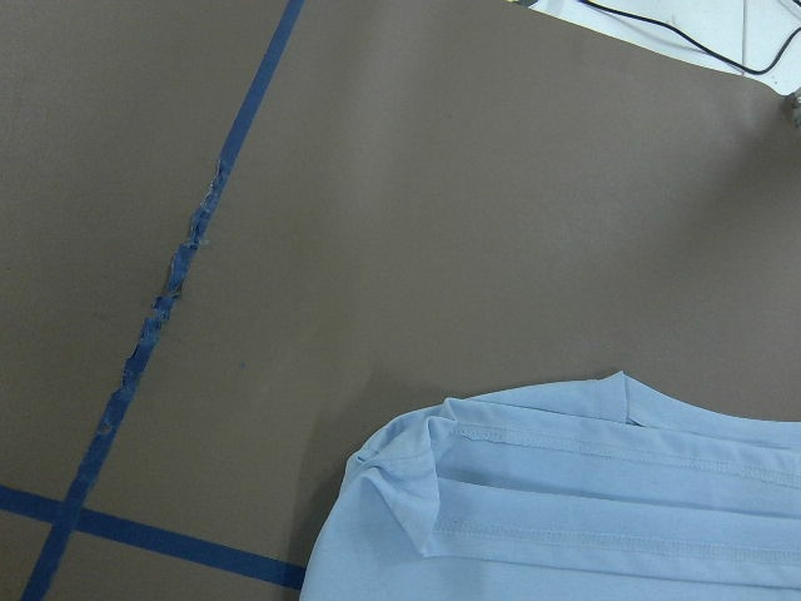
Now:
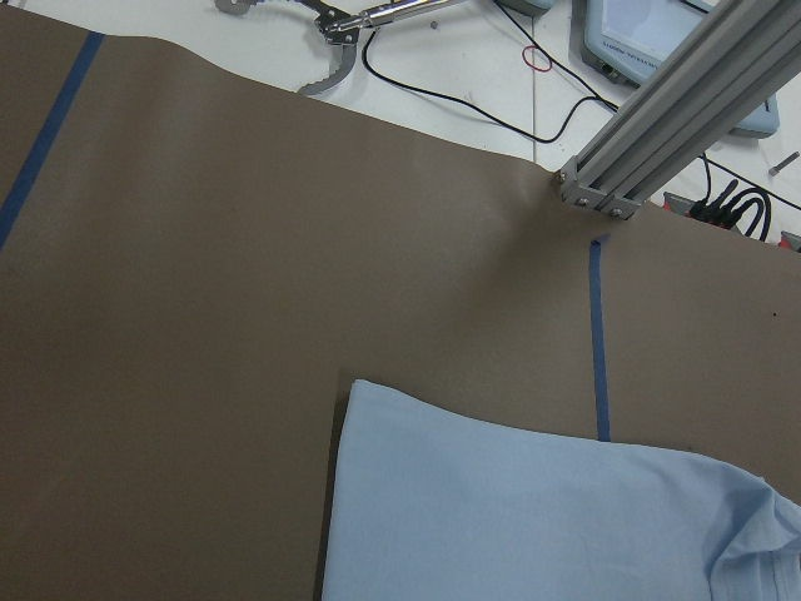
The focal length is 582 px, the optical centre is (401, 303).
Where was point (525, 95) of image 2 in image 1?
[734, 22]
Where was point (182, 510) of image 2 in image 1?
[400, 399]
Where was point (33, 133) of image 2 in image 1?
[267, 33]
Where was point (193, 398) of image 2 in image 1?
[411, 296]
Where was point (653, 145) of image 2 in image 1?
out of view
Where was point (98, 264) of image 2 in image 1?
[325, 161]
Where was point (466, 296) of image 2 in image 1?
[684, 221]
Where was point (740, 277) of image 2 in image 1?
out of view
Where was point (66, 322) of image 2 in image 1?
[298, 213]
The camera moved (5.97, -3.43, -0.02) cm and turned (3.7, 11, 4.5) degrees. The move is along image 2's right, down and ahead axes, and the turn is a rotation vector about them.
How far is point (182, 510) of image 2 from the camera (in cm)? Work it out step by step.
In image 1: (400, 399)
Lens distortion: small
Corrected for the turn = (400, 399) rotated by (-3.7, -11, -4.5) degrees = (296, 444)
Parallax in x = 296 - 182 = 114 px
Pixels from centre = 296 - 401 = -105 px
Depth = (focal length * move right - pixels from centre * move ahead) / parallax = (582 * 5.97 - (-105) * (-0.02)) / 114 = (3474.54 - 2.1) / 114 = 3472.44 / 114 = 30.5 cm
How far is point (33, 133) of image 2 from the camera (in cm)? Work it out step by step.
In image 1: (267, 33)
Lens distortion: small
Corrected for the turn = (267, 33) rotated by (-3.7, -11, -4.5) degrees = (127, 77)
Parallax in x = 127 - 33 = 94 px
Pixels from centre = 127 - 401 = -274 px
Depth = (focal length * move right - pixels from centre * move ahead) / parallax = (582 * 5.97 - (-274) * (-0.02)) / 94 = (3474.54 - 5.48) / 94 = 3469.06 / 94 = 36.9 cm
